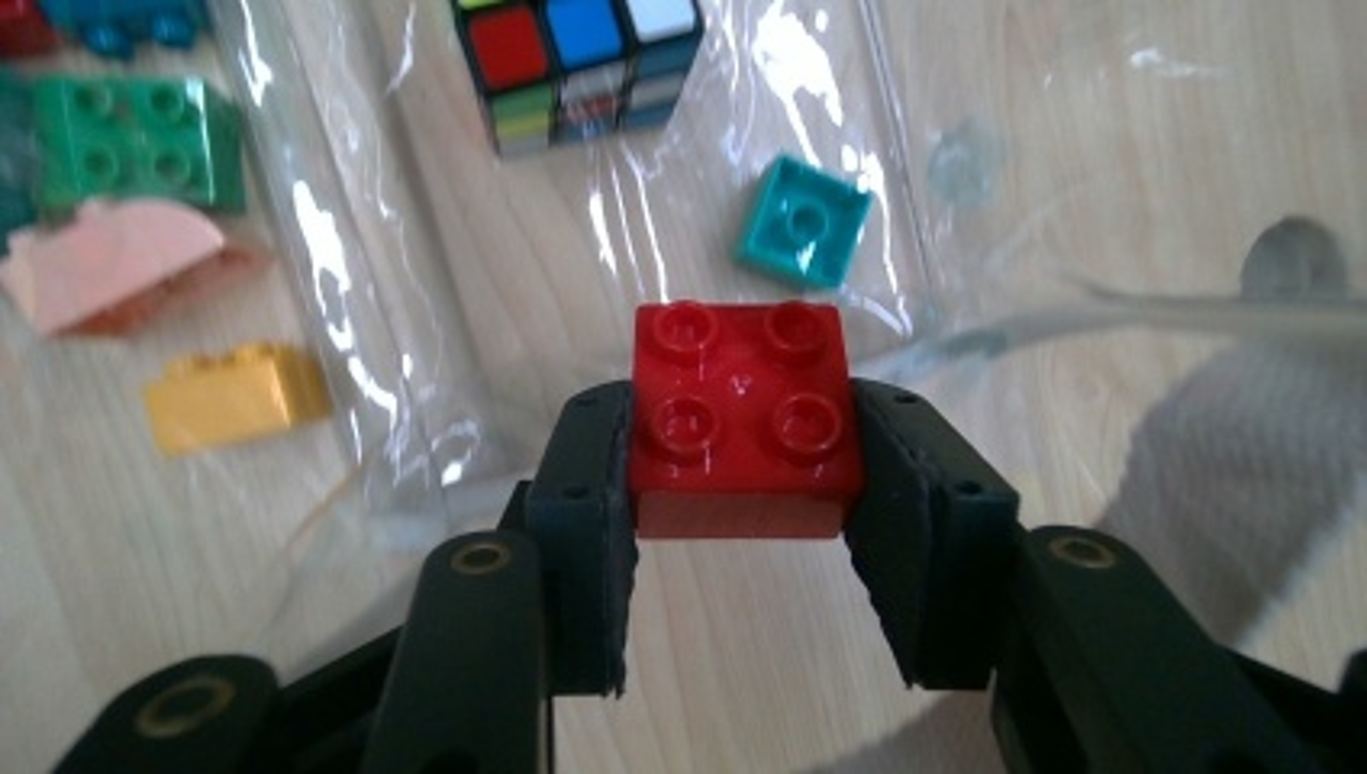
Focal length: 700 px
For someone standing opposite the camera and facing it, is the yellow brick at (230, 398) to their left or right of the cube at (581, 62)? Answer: Right.
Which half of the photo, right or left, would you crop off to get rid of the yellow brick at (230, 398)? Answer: Left.
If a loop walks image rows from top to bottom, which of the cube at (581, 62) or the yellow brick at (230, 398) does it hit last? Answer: The yellow brick.
